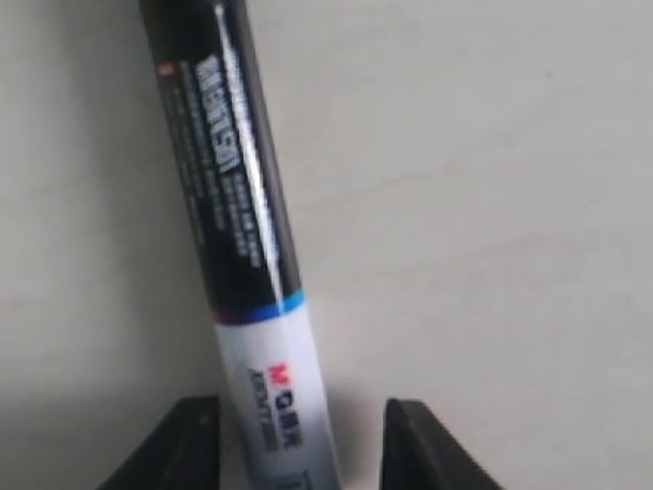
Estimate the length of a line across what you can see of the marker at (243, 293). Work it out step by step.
Physical span ≈ 1.4 cm
Edges: (209, 302), (300, 281)
Apparent span = sqrt((300 - 209)^2 + (302 - 281)^2) = 93 px
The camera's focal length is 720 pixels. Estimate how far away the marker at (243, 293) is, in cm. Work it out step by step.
Distance = focal length * physical span / apparent span = 720 * 1.4 / 93 = 10.8 cm
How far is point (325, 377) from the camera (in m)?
0.12
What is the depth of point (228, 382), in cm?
11.4
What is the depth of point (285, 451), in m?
0.11
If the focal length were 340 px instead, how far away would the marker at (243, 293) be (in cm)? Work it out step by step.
Distance = focal length * physical span / apparent span = 340 * 1.4 / 93 = 5.1 cm
